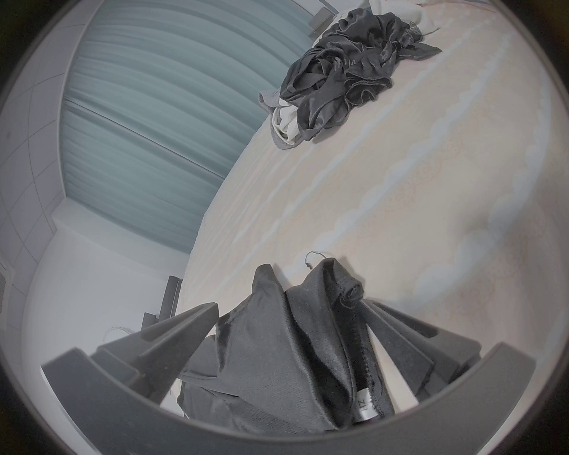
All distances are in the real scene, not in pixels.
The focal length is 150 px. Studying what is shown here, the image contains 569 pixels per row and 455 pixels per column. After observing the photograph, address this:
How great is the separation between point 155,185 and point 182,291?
1347 millimetres

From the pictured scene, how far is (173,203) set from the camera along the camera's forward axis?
5.329ft

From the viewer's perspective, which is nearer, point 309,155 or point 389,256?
point 389,256

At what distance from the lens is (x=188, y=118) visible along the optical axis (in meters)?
1.045

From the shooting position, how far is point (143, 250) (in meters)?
1.874

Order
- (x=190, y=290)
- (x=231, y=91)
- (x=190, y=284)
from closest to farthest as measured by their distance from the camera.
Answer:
(x=190, y=290) → (x=190, y=284) → (x=231, y=91)

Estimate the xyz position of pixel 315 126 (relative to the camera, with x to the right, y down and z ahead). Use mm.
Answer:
(45, -146, 194)

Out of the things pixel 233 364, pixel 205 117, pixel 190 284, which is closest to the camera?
pixel 233 364

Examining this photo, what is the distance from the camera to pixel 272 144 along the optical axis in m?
0.429

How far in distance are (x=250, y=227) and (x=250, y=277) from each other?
0.355ft

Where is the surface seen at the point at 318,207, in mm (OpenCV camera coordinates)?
(36, -22, 161)

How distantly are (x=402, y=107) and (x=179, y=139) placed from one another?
168.4 centimetres

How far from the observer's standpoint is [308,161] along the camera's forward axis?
0.215 meters

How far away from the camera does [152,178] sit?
4.416 feet

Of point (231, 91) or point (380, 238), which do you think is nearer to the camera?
point (380, 238)

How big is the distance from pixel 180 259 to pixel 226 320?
264.1cm

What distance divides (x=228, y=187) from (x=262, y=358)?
0.844 m

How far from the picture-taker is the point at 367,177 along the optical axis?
12.3 centimetres

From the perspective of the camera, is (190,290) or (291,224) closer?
(291,224)

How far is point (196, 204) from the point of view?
1.705m

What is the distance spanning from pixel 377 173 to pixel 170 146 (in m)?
1.757

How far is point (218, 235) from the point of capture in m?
0.489

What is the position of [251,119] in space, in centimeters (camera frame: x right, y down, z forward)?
(-28.3, -94.4, 115.5)
